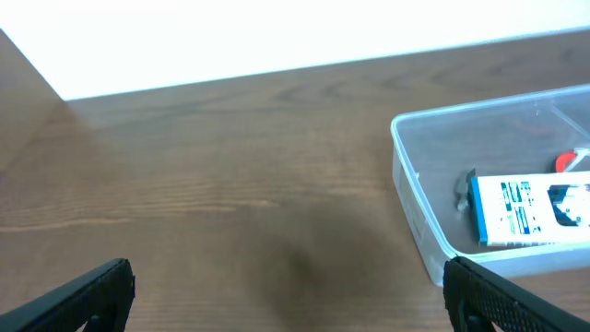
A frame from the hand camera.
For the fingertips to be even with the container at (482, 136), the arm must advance thirty centimetres.
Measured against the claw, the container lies right.
